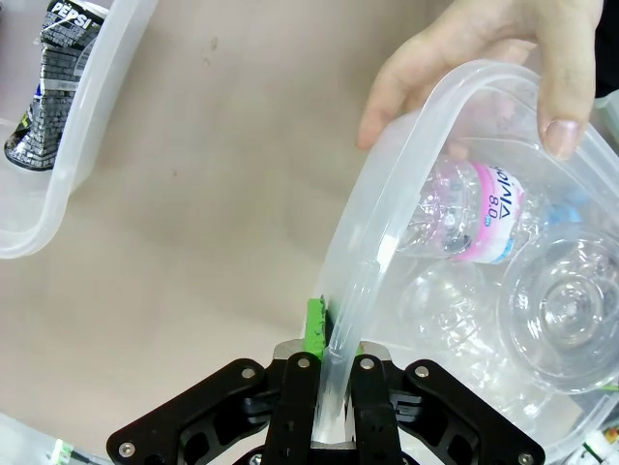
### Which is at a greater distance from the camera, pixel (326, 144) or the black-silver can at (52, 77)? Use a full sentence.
Of pixel (326, 144) and the black-silver can at (52, 77), the camera is farther from pixel (326, 144).

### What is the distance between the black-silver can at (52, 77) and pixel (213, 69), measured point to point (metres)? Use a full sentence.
The black-silver can at (52, 77) and pixel (213, 69) are 0.11 metres apart.

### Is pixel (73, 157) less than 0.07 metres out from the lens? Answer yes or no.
No.

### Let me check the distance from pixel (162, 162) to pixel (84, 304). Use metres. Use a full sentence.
The distance of pixel (162, 162) from pixel (84, 304) is about 0.14 metres.

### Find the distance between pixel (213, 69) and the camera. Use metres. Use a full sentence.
The camera depth at pixel (213, 69) is 0.21 metres.

